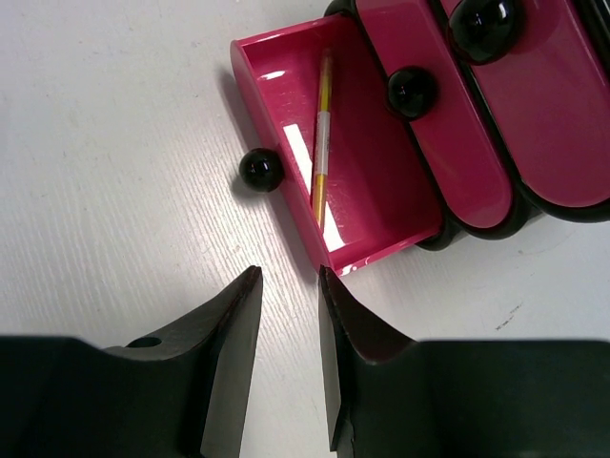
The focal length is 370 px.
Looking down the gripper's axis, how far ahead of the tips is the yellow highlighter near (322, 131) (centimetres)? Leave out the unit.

15.4

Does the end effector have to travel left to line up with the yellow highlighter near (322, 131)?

No.

